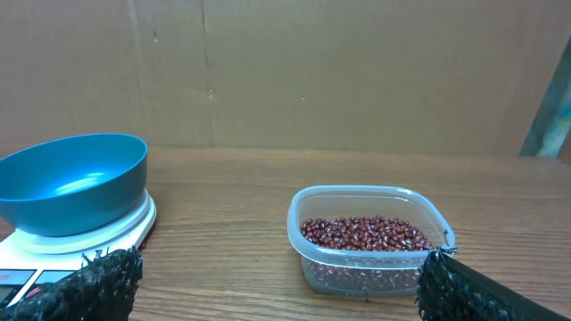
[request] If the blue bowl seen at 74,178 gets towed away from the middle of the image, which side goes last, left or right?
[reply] right
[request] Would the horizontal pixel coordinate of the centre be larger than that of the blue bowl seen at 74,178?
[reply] yes
